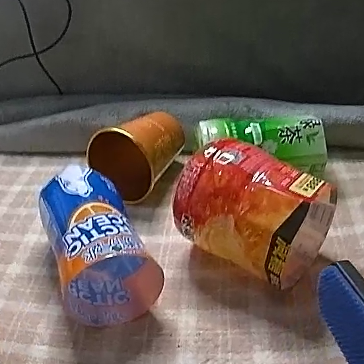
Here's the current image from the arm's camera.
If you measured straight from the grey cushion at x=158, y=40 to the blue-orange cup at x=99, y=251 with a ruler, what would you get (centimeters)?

28.0 cm

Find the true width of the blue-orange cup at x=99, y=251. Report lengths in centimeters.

5.6 cm

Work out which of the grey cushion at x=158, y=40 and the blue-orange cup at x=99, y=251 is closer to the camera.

the blue-orange cup

